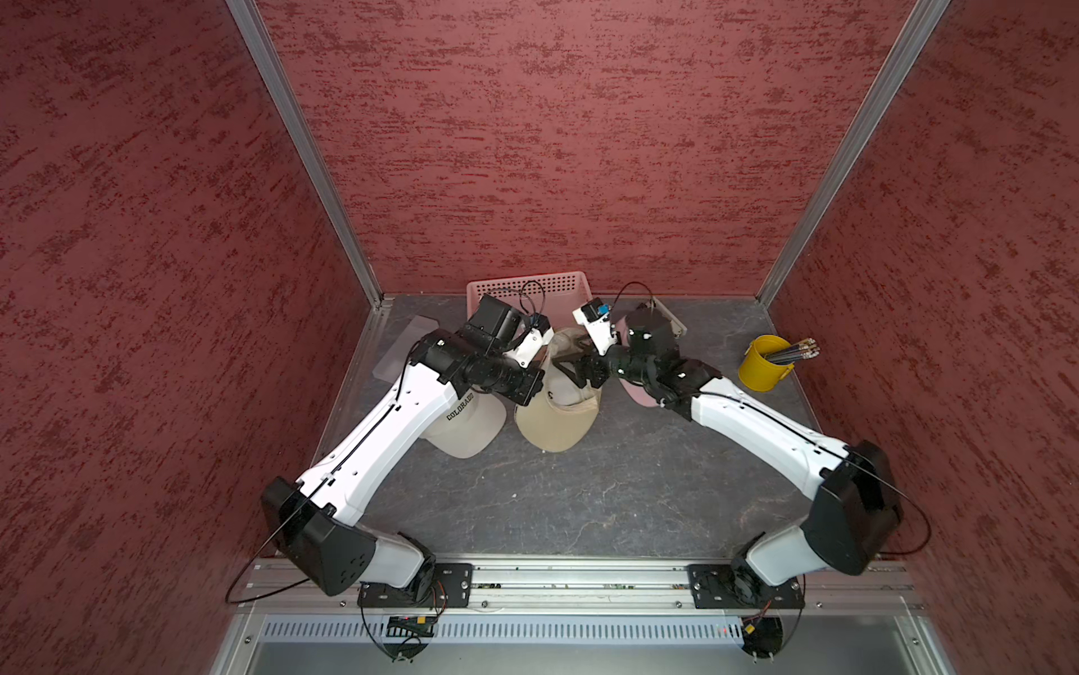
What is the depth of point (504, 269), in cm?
118.9
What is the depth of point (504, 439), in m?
0.946
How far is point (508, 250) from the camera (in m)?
1.134
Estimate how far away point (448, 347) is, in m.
0.509
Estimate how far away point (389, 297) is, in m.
1.252
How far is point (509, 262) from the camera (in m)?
1.180
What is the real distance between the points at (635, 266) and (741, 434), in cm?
74.4
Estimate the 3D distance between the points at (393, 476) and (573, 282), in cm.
70.1
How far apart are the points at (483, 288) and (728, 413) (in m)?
0.806
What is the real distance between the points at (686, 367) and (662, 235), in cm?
59.4
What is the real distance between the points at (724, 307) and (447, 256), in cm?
83.2
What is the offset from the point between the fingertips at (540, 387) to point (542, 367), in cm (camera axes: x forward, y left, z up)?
-1.4, -0.5, 3.9
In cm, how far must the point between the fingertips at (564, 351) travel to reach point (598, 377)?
10.7
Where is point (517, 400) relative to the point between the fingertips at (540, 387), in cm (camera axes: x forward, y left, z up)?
-10.2, 3.4, -0.6
